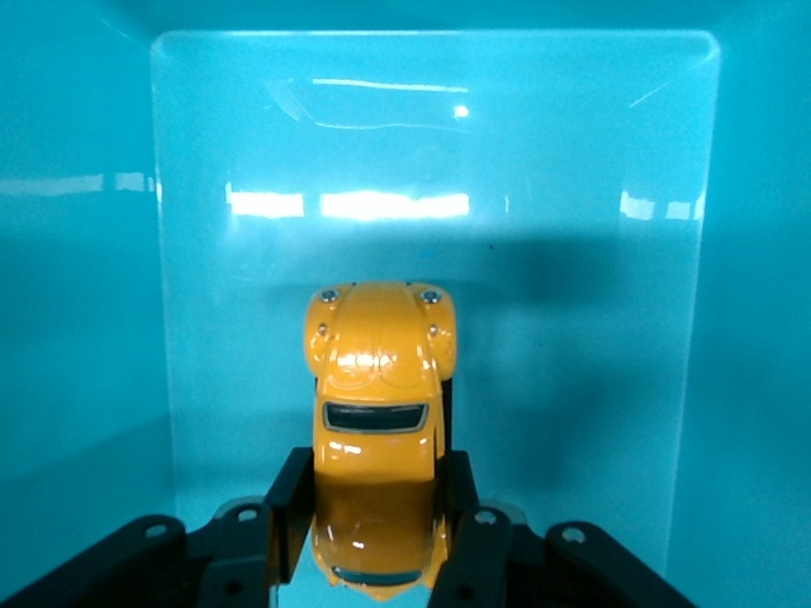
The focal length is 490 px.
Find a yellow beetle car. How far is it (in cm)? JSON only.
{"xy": [379, 417], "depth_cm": 14.1}
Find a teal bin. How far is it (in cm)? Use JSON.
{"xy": [102, 329], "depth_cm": 17.4}
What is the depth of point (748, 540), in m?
0.17
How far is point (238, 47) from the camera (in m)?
0.19
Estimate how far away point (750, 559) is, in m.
0.17
